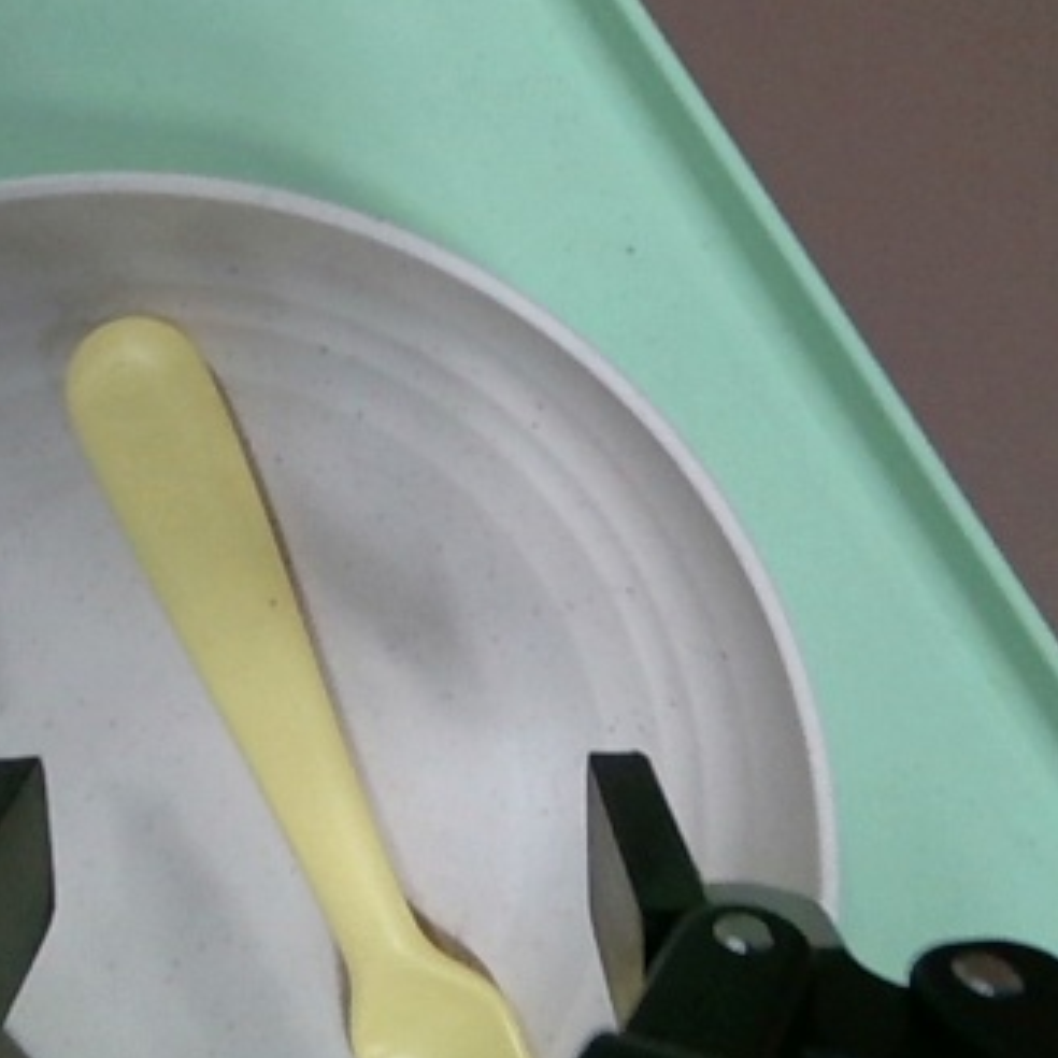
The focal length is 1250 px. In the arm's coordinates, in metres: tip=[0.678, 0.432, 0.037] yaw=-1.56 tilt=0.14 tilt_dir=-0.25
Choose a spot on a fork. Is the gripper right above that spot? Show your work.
Fork: pixel (282, 695)
Where the gripper would land: (323, 756)
Gap right in the picture ≈ -0.006 m
Gap up in the picture ≈ 0.009 m
Picture right, in the arm's axes = (cos(yaw), sin(yaw)) = (cos(-1.56), sin(-1.56)) = (0.011, -1.000)
Picture up, in the arm's axes = (-sin(yaw), cos(yaw)) = (1.000, 0.011)
Move = gap right × picture right + gap up × picture up = -0.006 × (0.011, -1.000) + 0.009 × (1.000, 0.011) = (0.009, 0.006) m
New position = tip + move = (0.678, 0.432) + (0.009, 0.006) = (0.687, 0.438) m
Distance to move = √(0.009² + 0.006²) = 0.011 m
Lined up (within 0.02 m)? 0.011 < 0.02, so yes
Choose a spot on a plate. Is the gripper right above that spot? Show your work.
Plate: pixel (653, 553)
Where the gripper would land: (323, 756)
Gap right in the picture ≈ 0.051 m
Gap up in the picture ≈ 0.029 m
Picture right, in the arm's axes = (cos(yaw), sin(yaw)) = (cos(-1.56), sin(-1.56)) = (0.011, -1.000)
Picture up, in the arm's axes = (-sin(yaw), cos(yaw)) = (1.000, 0.011)
Move = gap right × picture right + gap up × picture up = 0.051 × (0.011, -1.000) + 0.029 × (1.000, 0.011) = (0.030, -0.051) m
New position = tip + move = (0.678, 0.432) + (0.030, -0.051) = (0.708, 0.381) m
Distance to move = √(0.030² + (-0.051)²) = 0.059 m
Lined up (within 0.02 m)? 0.059 ≥ 0.02, so no
